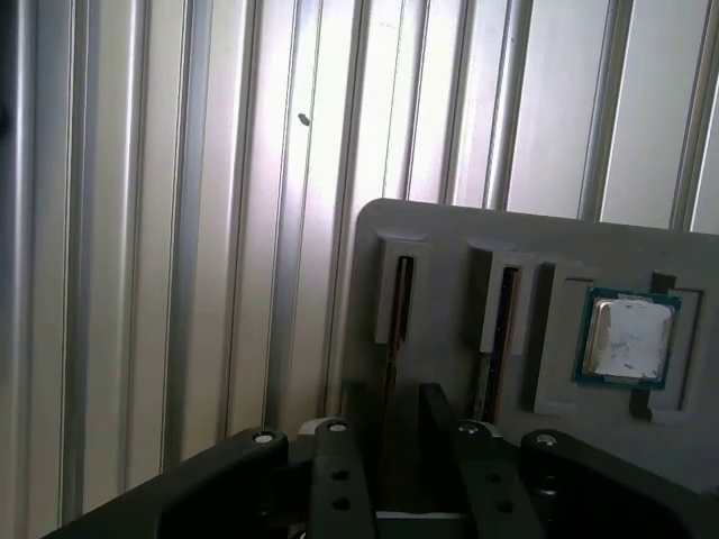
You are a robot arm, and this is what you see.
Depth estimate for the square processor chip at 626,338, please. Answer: around 164 millimeters
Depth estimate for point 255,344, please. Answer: around 178 millimeters
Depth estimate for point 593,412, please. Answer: around 178 millimeters
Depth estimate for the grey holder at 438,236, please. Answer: around 166 millimeters
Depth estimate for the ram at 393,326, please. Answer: around 152 millimeters
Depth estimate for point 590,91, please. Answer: around 172 millimeters
